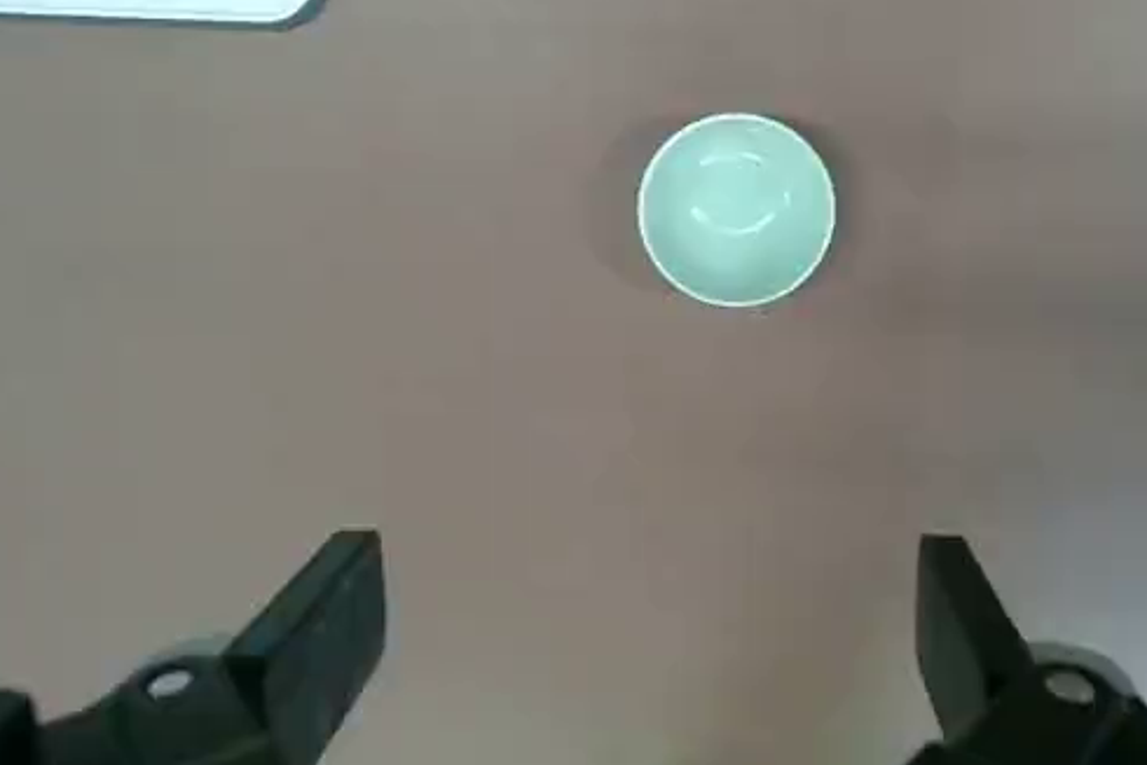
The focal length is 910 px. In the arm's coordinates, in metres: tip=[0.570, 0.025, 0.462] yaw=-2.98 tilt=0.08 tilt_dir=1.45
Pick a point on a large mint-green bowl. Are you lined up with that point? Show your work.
Large mint-green bowl: at (733, 195)
Going straight down, the gripper lands at: (717, 198)
Offset right in the image ~ 0.011 m
Offset up in the image ~ 0.001 m
Image right, in the arm's axes = (cos(yaw), sin(yaw)) = (cos(-2.98), sin(-2.98)) = (-0.987, -0.161)
Image up, in the arm's axes = (-sin(yaw), cos(yaw)) = (0.161, -0.987)
Move = offset right * image right + offset up * image up = 0.011 * (-0.987, -0.161) + 0.001 * (0.161, -0.987) = (-0.011, -0.003) m
Goal = tip + move = (0.570, 0.025) + (-0.011, -0.003) = (0.559, 0.022) m
Distance to move = sqrt((-0.011)**2 + (-0.003)**2) = 0.011 m
Lined up (within 0.02 m)? 0.011 < 0.02, so yes
